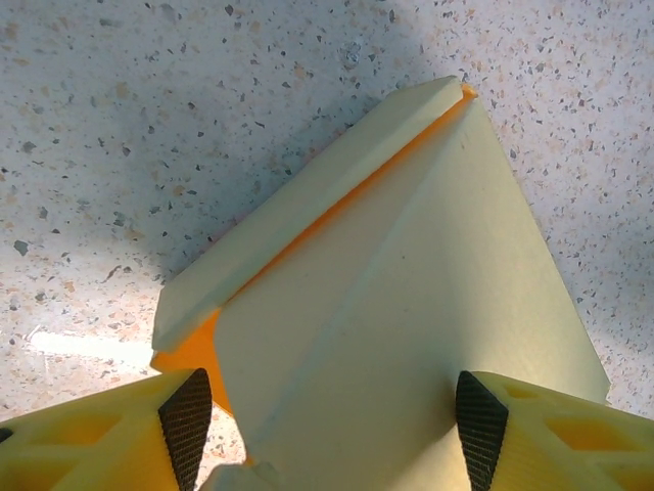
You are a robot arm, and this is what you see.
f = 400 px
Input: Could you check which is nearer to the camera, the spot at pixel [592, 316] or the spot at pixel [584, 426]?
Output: spot at pixel [584, 426]
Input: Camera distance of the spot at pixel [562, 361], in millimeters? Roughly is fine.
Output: 135
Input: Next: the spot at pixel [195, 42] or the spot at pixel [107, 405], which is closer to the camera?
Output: spot at pixel [107, 405]
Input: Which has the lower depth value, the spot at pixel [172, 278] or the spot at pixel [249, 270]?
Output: spot at pixel [249, 270]
